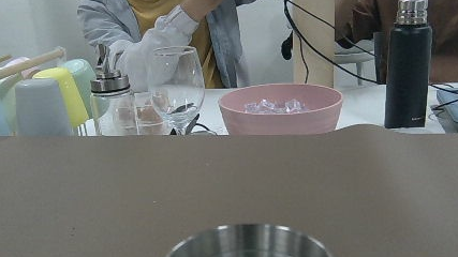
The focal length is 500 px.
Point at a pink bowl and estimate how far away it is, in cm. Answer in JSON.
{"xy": [321, 95], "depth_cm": 83.0}
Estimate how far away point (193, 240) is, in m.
0.152
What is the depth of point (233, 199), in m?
0.437
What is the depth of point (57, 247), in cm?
37.6
